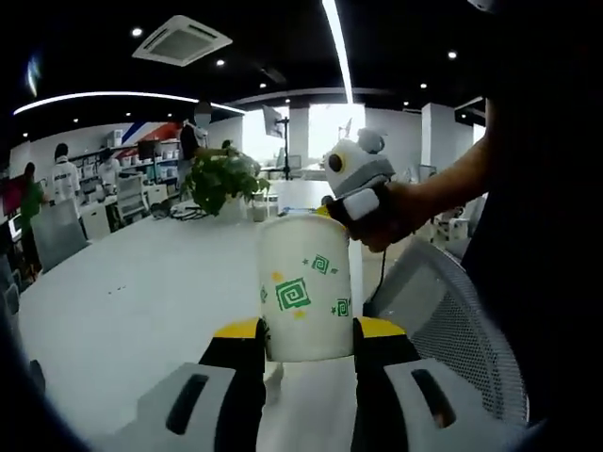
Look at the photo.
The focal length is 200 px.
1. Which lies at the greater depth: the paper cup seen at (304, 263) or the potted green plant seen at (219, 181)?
Between the paper cup seen at (304, 263) and the potted green plant seen at (219, 181), the object deeper in the scene is the potted green plant.
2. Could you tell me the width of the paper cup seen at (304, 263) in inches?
The width across the paper cup seen at (304, 263) works out to 2.0 inches.
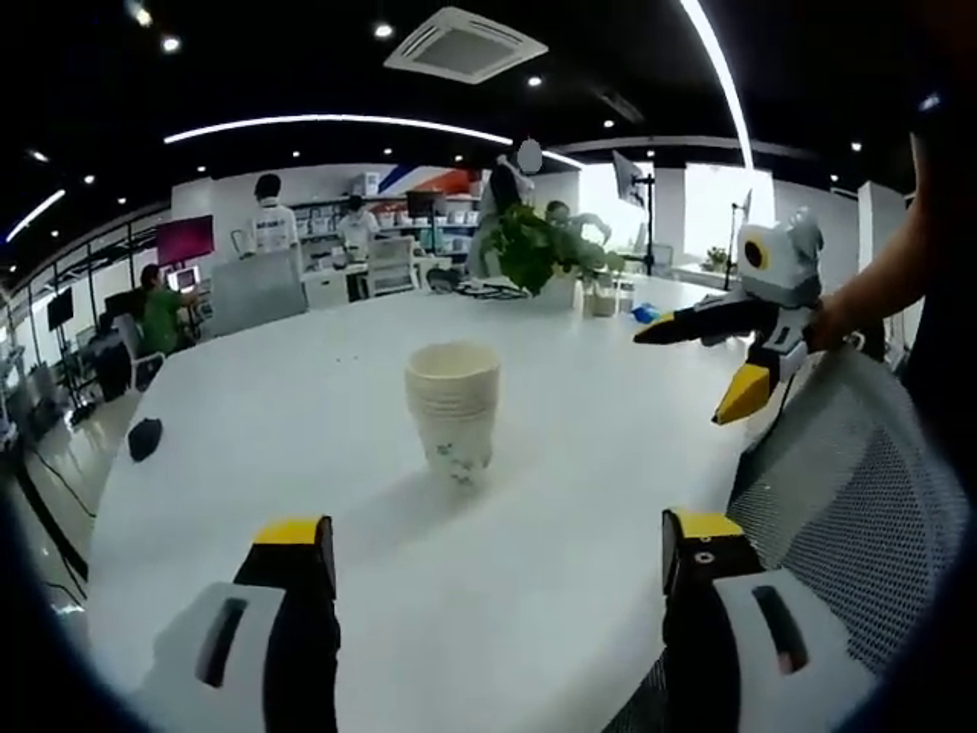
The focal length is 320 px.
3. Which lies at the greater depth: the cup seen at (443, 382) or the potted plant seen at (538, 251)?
Between the cup seen at (443, 382) and the potted plant seen at (538, 251), the object deeper in the scene is the potted plant.
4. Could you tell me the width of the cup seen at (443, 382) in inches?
The width across the cup seen at (443, 382) works out to 2.4 inches.
